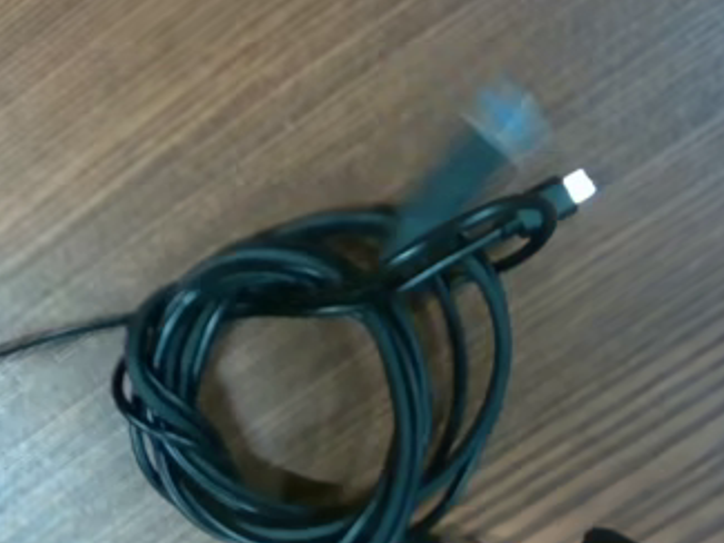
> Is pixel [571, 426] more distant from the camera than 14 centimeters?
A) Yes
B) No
A) Yes
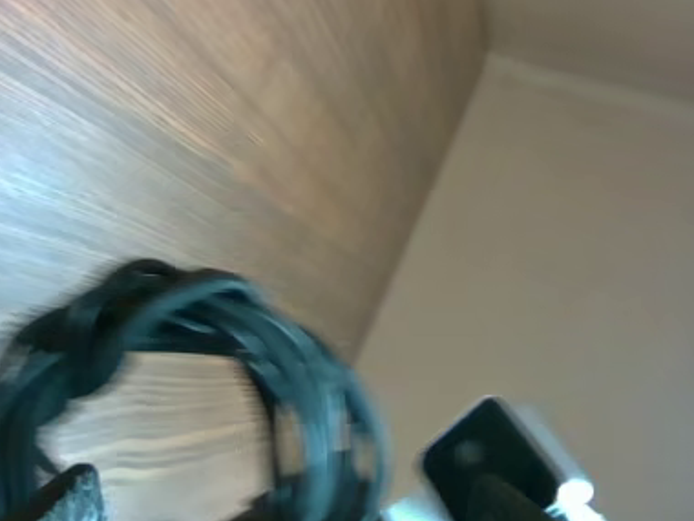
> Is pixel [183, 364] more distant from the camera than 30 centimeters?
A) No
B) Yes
B) Yes
